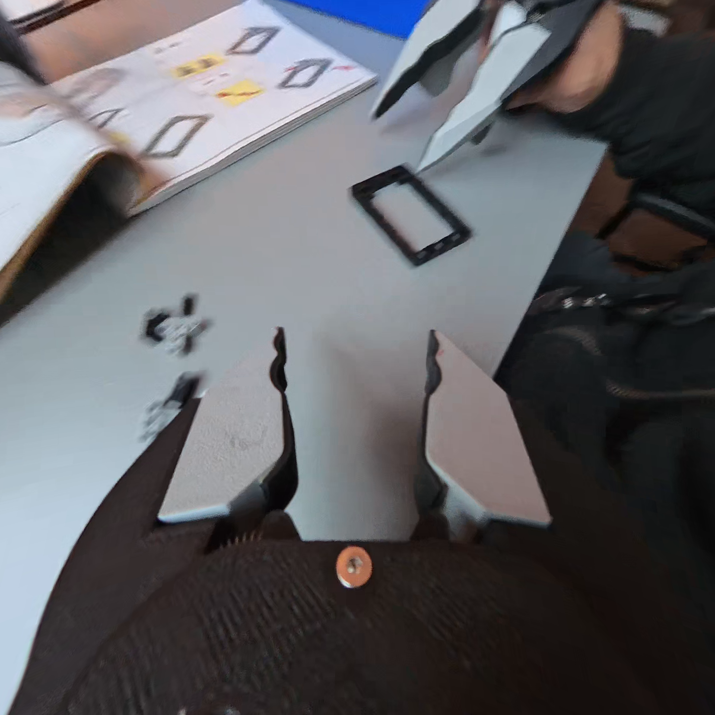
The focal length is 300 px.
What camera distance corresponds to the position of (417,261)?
8.43 inches

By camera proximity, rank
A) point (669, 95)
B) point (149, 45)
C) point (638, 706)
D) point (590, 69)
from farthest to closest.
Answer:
point (149, 45) → point (669, 95) → point (590, 69) → point (638, 706)

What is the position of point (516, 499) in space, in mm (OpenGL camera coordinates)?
(34, -30, -64)

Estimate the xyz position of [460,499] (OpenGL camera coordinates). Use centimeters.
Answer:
(2.2, -3.0, -6.4)

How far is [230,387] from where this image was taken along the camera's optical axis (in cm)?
9.5

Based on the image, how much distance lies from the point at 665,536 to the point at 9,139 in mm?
457

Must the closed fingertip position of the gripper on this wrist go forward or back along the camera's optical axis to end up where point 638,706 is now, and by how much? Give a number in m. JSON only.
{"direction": "back", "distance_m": 0.114}

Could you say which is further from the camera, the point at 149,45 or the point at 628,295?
the point at 149,45

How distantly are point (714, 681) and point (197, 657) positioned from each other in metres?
0.223

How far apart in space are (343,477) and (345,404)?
4.0 cm

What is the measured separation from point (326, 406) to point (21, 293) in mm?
221

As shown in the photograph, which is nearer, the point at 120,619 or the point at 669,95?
the point at 120,619

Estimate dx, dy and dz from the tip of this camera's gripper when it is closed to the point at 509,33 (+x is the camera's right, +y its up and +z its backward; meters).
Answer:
(0.100, 0.197, -0.044)

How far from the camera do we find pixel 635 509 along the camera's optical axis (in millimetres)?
160

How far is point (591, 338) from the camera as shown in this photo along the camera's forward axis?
19.2 centimetres

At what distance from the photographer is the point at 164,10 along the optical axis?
0.347 metres

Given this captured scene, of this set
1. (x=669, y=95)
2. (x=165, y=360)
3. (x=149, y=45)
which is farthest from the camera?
(x=149, y=45)

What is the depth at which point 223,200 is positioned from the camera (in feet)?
0.783

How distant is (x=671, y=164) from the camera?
10.61 inches

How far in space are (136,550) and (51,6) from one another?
1.985 ft

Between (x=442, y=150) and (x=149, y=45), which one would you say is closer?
(x=442, y=150)

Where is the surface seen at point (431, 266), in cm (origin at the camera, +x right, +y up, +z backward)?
(5.4, 6.7, -22.0)

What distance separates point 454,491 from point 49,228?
32.0 cm

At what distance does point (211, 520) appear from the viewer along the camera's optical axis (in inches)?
2.39

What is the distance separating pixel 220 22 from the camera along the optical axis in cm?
33.1

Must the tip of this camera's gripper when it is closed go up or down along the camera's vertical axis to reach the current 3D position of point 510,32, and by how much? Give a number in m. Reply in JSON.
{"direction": "up", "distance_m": 0.198}

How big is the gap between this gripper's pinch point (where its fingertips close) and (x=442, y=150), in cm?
17.3
